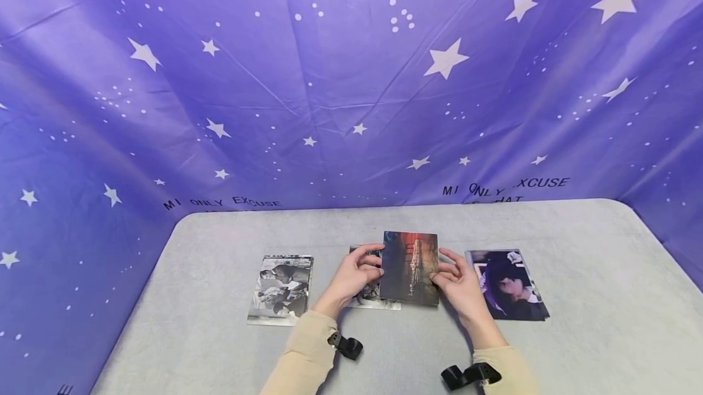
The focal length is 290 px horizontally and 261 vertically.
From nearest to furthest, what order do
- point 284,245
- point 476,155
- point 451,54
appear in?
point 451,54
point 476,155
point 284,245

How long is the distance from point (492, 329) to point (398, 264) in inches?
7.07

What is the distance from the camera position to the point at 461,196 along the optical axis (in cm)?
65.6

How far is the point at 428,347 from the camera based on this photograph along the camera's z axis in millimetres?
473

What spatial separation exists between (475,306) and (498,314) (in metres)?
0.104

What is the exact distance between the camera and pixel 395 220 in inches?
25.81

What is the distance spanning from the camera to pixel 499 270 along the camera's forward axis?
21.79 inches

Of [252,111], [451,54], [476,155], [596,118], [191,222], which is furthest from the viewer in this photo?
[191,222]

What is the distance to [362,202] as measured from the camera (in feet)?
2.119

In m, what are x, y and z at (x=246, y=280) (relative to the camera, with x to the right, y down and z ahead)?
(-0.208, 0.181, 0.576)

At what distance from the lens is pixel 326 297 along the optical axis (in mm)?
445

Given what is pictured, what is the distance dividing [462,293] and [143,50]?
1.922 ft

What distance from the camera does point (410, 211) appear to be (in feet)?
2.186

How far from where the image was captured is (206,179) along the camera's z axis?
60.1cm

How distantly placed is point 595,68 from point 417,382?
0.560m

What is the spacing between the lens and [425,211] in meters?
0.666

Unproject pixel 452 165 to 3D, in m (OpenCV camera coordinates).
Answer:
(0.200, -0.070, 0.591)

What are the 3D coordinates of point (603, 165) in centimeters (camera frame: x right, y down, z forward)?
(48.0, -6.7, 57.2)

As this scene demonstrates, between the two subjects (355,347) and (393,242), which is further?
(393,242)

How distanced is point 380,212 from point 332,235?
125 mm

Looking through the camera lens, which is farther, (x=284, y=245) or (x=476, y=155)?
(x=284, y=245)

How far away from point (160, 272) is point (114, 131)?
32.0cm

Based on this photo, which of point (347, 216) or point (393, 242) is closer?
point (393, 242)
